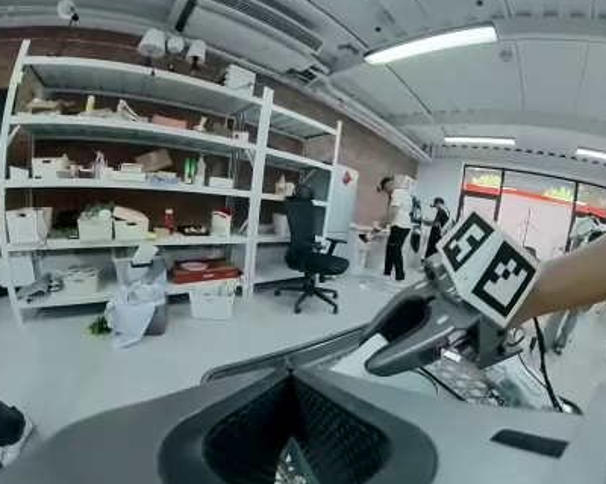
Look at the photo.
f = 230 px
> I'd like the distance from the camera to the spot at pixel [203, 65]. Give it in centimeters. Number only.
191.6
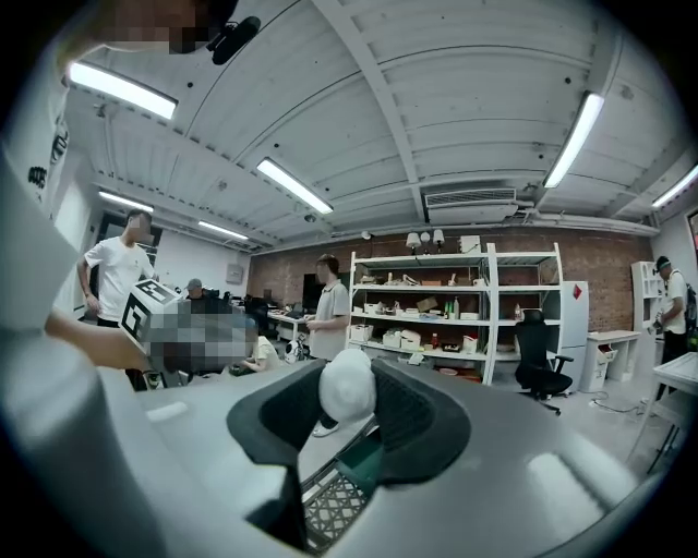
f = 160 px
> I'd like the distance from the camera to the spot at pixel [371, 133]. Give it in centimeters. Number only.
131.7
